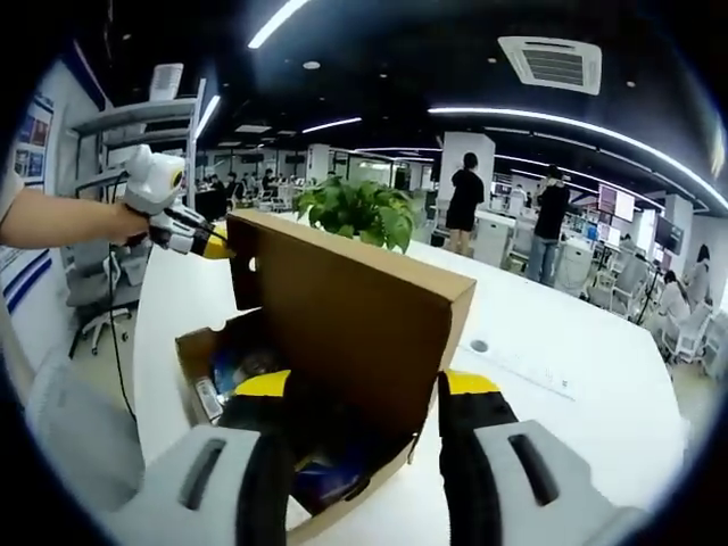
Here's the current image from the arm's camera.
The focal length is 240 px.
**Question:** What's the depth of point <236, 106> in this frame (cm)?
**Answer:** 347 cm

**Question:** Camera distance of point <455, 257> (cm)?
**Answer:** 99 cm

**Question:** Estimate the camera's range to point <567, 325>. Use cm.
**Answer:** 49 cm

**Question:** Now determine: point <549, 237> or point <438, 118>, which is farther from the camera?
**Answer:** point <438, 118>

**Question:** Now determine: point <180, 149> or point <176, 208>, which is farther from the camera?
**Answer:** point <180, 149>

